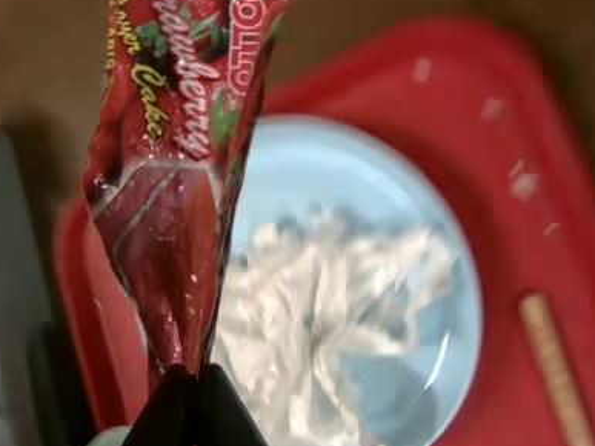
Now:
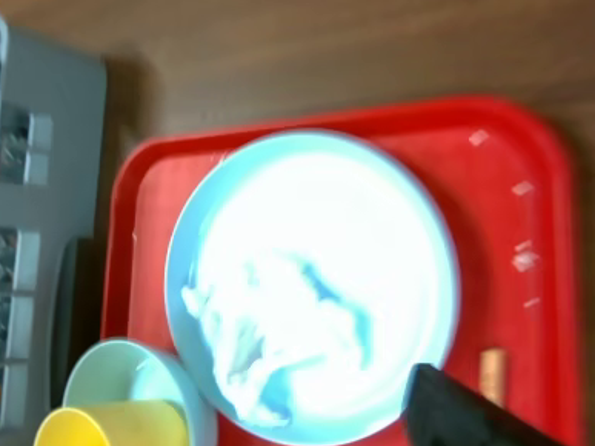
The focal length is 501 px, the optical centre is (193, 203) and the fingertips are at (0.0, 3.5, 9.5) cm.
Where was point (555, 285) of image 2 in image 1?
[570, 202]
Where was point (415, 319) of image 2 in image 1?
[433, 292]
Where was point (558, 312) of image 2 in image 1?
[586, 232]
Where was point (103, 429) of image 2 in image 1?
out of view
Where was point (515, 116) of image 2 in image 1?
[455, 31]
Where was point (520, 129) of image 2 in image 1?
[466, 45]
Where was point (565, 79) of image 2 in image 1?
out of view
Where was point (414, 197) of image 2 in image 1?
[380, 161]
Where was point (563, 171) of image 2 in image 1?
[530, 73]
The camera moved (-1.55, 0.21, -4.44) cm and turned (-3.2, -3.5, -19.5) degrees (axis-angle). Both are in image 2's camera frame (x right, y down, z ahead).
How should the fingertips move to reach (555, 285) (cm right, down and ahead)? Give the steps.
In image 1: (570, 202)
Lens distortion: small
Without the rotation = (570, 202) rotated by (3.2, 3.5, 19.5) degrees = (600, 311)
Shift in x = 600 - 555 = 45 px
Pixels from centre = 600 - 193 = 407 px
Depth = (focal length * move right - pixels from centre * move ahead) / shift = (501 * (-1.55) - 407 * (-4.44)) / 45 = (-776.55 - (-1807.08)) / 45 = 1030.53 / 45 = 22.9 cm
Right of the camera ~ 16.8 cm
Down from the camera ~ 3.8 cm
Offset = (right, down, depth) - fingertips = (16.8, 3.8, 22.9) - (0.0, 3.5, 9.5) = (16.8, 0.3, 13.4) cm
Between the fingers? no
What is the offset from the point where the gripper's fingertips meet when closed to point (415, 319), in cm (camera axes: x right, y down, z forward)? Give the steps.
In image 1: (433, 292)
Lens distortion: small
Without the rotation = (433, 292) rotated by (3.2, 3.5, 19.5) degrees = (428, 347)
Shift in y = 347 - 319 = 28 px
Pixels from centre = 347 - 203 = 144 px
Depth = (focal length * move down - pixels from centre * move ahead) / shift = (501 * 0.21 - 144 * (-4.44)) / 28 = (105.21 - (-639.36)) / 28 = 744.57 / 28 = 26.6 cm
Right of the camera = (x - centre x) * depth / focal length = (415 - 193) * 26.6 / 501 = 11.8 cm
Down from the camera = (y - centre y) * depth / focal length = (319 - 203) * 26.6 / 501 = 6.2 cm
Offset = (right, down, depth) - fingertips = (11.8, 6.2, 26.6) - (0.0, 3.5, 9.5) = (11.8, 2.7, 17.1) cm
Between the fingers? no
